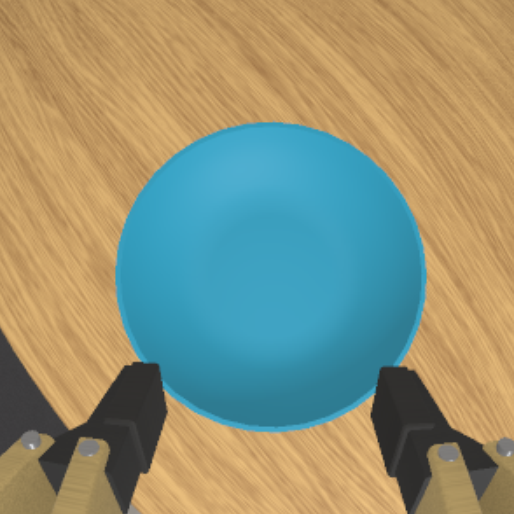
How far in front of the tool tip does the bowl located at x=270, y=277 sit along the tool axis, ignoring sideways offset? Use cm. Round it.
12 centimeters forward.

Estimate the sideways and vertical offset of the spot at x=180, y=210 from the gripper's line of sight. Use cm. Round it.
5 centimeters left and 3 centimeters up in the tool frame.

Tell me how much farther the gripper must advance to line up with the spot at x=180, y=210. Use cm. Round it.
Around 12 centimeters forward.

